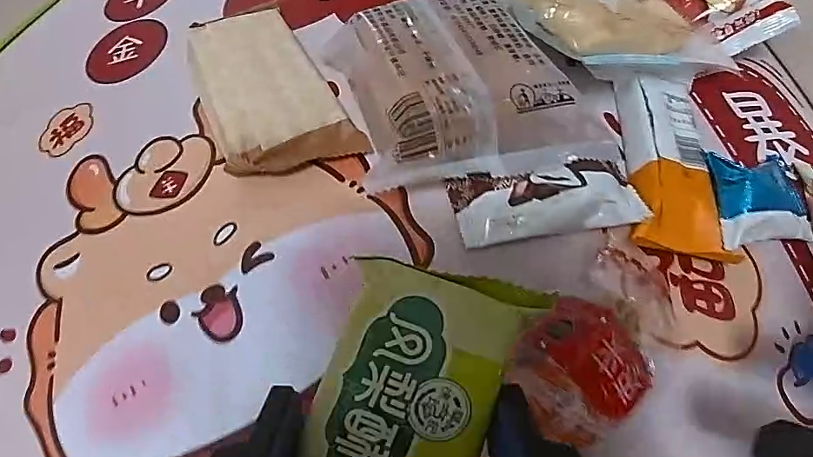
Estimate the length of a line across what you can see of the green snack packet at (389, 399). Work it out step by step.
True size ≈ 3.8 cm
Edge pixels: (323, 374), (486, 437)
Size in the image = sqrt((486 - 323)^2 + (437 - 374)^2) = 175 px
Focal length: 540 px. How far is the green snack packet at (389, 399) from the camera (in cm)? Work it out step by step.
Depth = focal length * true size / size in the image = 540 * 3.8 / 175 = 11.7 cm
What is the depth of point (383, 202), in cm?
22.4
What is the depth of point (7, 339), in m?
0.190
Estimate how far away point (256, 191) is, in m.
0.227
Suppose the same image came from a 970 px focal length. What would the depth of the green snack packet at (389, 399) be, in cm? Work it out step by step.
Depth = focal length * true size / size in the image = 970 * 3.8 / 175 = 21.1 cm
